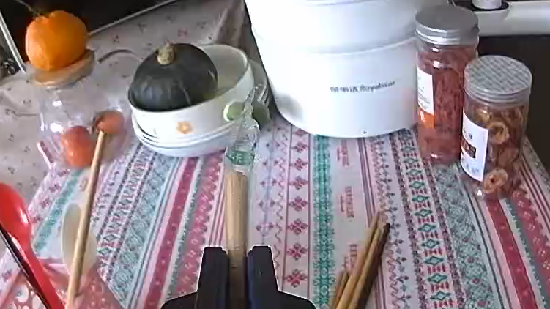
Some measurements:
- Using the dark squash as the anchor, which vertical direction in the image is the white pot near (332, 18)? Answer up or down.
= up
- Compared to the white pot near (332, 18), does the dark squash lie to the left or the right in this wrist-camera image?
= left
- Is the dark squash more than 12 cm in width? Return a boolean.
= False
